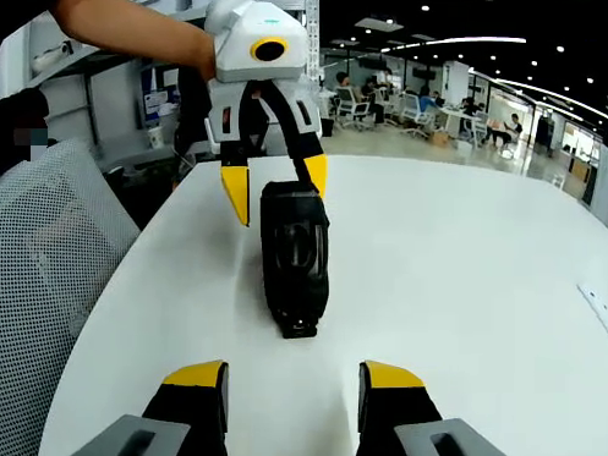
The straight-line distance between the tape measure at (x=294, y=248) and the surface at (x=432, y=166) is 47.8 cm.
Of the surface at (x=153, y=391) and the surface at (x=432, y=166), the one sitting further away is the surface at (x=432, y=166).
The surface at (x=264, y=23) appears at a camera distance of 14.4 cm.
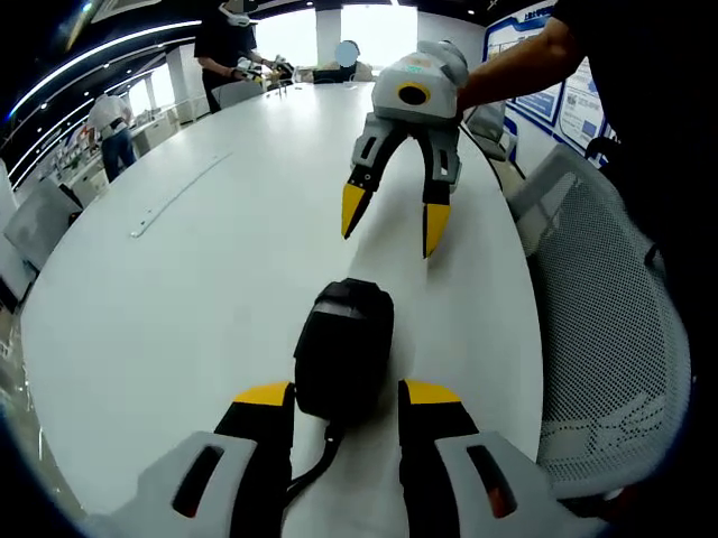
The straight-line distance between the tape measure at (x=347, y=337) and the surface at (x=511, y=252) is 27.3 cm.
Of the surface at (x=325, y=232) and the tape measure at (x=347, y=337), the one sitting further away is the surface at (x=325, y=232).
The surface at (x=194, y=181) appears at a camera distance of 38.7 cm.
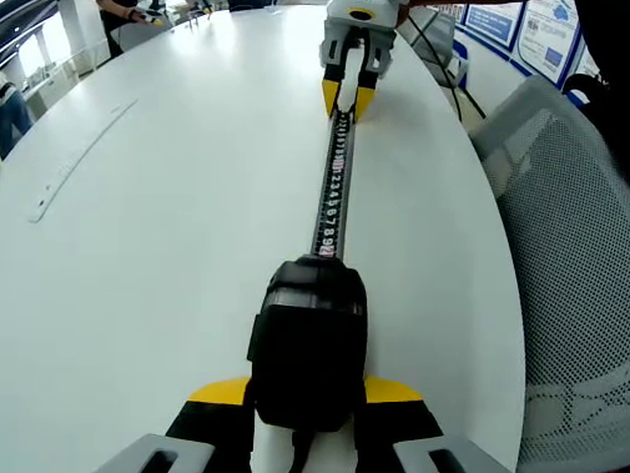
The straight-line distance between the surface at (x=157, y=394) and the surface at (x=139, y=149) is 30.9 cm.
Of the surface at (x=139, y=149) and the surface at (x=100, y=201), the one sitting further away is the surface at (x=139, y=149).
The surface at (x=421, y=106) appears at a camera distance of 37.5 cm.
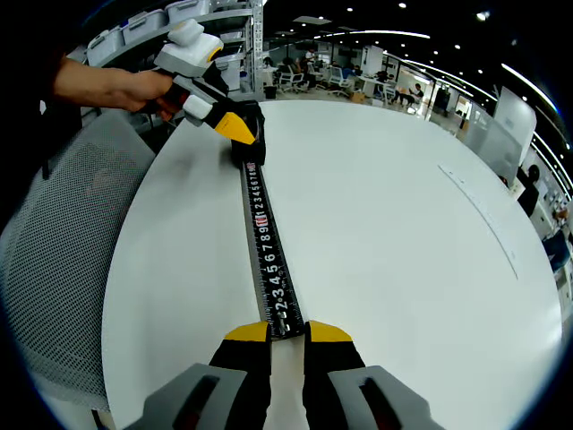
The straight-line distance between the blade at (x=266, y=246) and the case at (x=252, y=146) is 14.6 cm.
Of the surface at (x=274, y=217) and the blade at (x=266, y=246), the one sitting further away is the surface at (x=274, y=217).
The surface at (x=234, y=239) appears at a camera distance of 17.5 cm.
